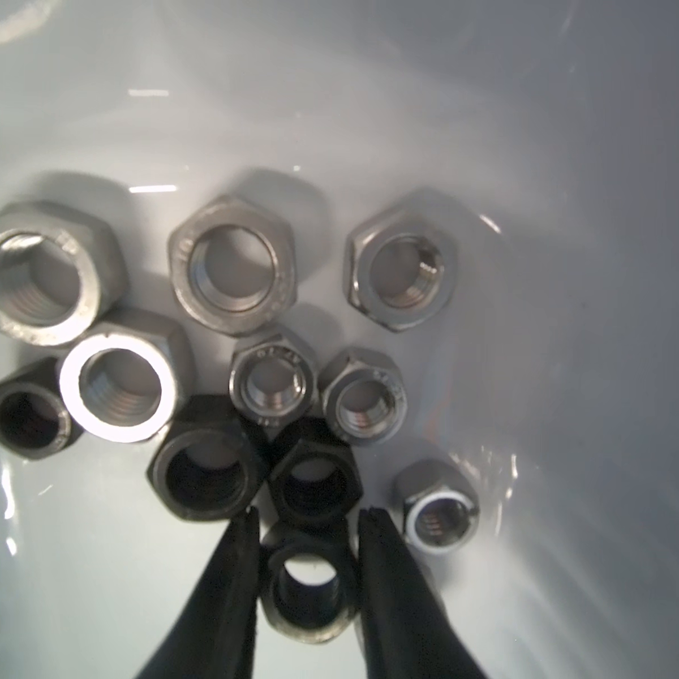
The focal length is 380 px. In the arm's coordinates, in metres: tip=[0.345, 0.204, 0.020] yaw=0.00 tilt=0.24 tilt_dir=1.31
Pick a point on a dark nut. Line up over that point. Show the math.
Dark nut: at (308, 626)
Where the gripper would land: (295, 549)
Error right in the image ≈ 0.002 m
Error up in the image ≈ -0.004 m
Image right, in the arm's axes = (cos(yaw), sin(yaw)) = (cos(0.00), sin(0.00)) = (1.000, 0.000)
Image up, in the arm's axes = (-sin(yaw), cos(yaw)) = (0.000, 1.000)
Move = error right * image right + error up * image up = 0.002 * (1.000, 0.000) + (-0.004) * (0.000, 1.000) = (0.002, -0.004) m
Goal = tip + move = (0.345, 0.204) + (0.002, -0.004) = (0.347, 0.200) m
Distance to move = sqrt(0.002^2 + (-0.004)^2) = 0.004 m
Lined up before moving (within 0.02 m)? 0.004 < 0.02, so yes
